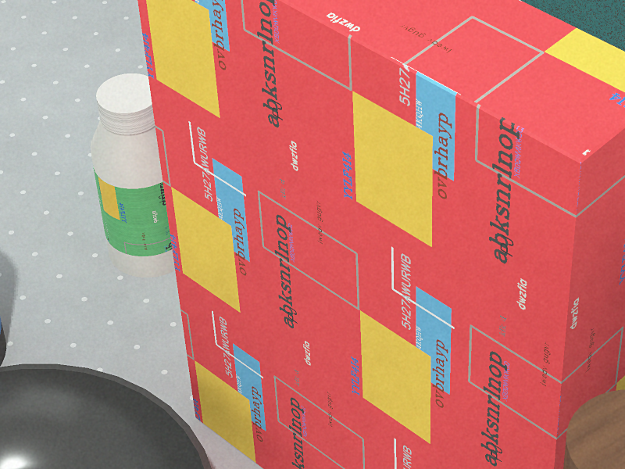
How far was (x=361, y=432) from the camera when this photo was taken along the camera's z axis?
0.675 m

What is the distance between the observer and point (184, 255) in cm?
70.4

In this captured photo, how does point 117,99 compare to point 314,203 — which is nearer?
point 314,203

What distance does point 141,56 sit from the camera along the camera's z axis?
985 mm

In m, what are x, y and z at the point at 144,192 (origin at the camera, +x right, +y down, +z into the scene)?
(-0.080, -0.020, 0.813)

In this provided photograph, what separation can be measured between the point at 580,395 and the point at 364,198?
0.327 ft

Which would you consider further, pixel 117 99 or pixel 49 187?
pixel 49 187

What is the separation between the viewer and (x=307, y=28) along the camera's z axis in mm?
554

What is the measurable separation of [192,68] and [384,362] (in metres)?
0.130

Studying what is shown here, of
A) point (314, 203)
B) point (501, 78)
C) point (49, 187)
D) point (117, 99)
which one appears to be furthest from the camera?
point (49, 187)

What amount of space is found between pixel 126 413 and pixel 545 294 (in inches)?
10.51

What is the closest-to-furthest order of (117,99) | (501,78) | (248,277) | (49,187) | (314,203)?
(501,78) → (314,203) → (248,277) → (117,99) → (49,187)

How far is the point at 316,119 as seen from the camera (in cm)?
57.9

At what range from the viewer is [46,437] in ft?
2.484

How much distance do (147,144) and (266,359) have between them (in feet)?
0.493

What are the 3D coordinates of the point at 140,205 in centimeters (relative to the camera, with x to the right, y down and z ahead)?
(-8.3, -1.4, 81.9)

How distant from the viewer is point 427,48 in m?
0.533

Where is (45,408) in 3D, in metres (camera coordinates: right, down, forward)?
(-0.119, 0.078, 0.757)

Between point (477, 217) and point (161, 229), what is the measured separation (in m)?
0.317

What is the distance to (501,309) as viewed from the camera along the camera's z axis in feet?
1.836

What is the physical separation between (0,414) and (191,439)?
3.80 inches

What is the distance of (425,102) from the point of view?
0.529 m
